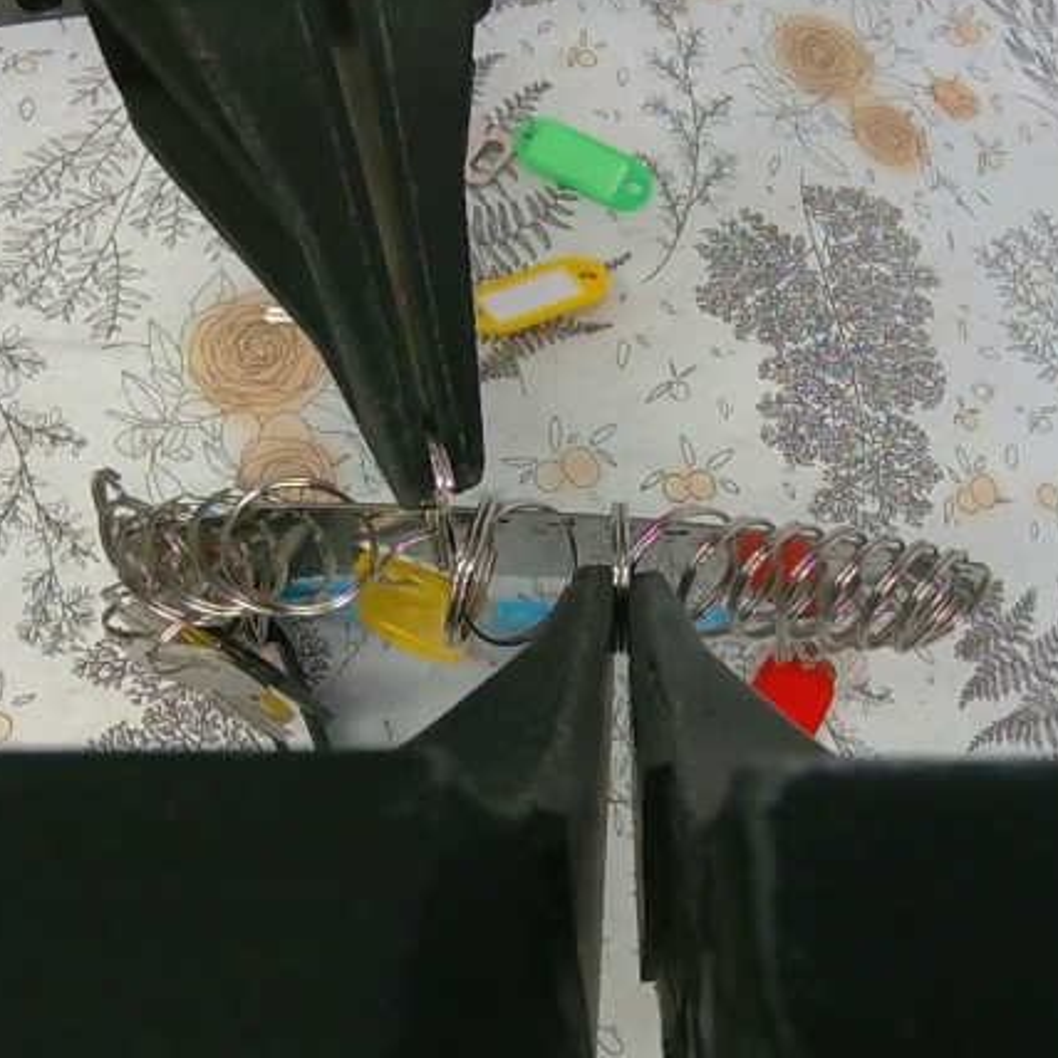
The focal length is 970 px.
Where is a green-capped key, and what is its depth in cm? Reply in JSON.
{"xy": [608, 177], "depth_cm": 32.0}
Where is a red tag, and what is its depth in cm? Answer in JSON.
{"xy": [801, 687], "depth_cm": 26.6}
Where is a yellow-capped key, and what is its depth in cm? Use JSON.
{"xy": [558, 288], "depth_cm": 29.9}
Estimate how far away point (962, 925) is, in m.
0.031
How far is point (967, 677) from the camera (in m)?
0.288
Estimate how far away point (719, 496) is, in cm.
29.1
